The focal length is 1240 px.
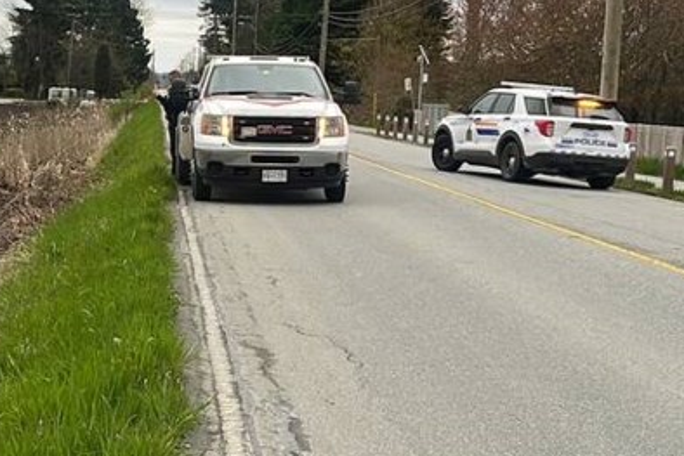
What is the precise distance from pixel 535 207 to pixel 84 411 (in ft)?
43.0

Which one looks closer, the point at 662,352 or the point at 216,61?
the point at 662,352

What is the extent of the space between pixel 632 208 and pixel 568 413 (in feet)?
42.1

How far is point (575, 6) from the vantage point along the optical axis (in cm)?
3752

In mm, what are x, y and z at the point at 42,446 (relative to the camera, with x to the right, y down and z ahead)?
(-1301, 952, 5330)

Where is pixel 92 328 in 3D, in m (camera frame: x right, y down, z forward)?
(-1.58, 0.64, 7.80)

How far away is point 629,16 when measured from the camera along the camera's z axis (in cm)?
3592

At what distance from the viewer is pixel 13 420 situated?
5.84 m

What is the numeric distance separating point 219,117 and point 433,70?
39786mm

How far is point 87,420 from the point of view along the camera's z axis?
5.74m

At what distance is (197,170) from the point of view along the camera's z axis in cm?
1760

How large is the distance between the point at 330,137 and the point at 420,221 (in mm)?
2205

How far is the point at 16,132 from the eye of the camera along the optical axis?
30.9 m

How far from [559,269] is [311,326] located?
3701 millimetres

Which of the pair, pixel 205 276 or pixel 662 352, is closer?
pixel 662 352

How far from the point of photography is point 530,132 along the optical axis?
23.3 meters

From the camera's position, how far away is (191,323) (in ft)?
29.2

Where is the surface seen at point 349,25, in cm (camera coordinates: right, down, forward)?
(43, -1214, 7424)

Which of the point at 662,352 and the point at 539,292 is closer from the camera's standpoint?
the point at 662,352

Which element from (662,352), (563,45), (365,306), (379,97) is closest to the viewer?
(662,352)

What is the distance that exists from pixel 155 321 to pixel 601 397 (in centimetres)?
281

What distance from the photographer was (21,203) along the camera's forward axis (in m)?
22.1

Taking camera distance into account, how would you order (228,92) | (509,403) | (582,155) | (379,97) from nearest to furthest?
(509,403), (228,92), (582,155), (379,97)
